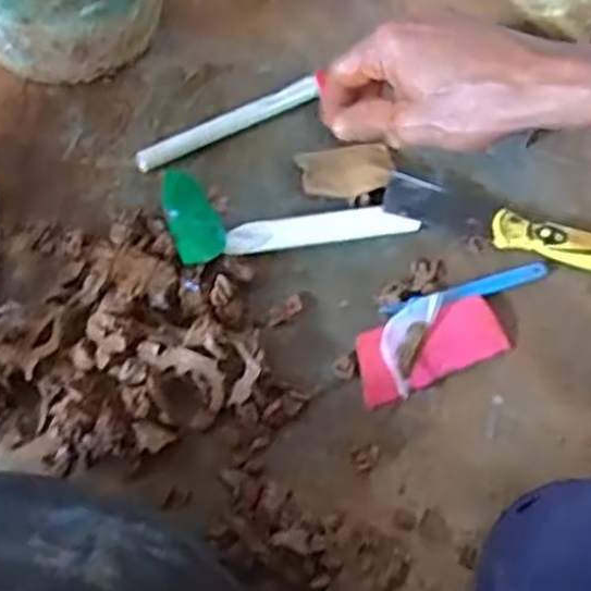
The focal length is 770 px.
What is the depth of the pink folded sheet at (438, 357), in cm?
52.9
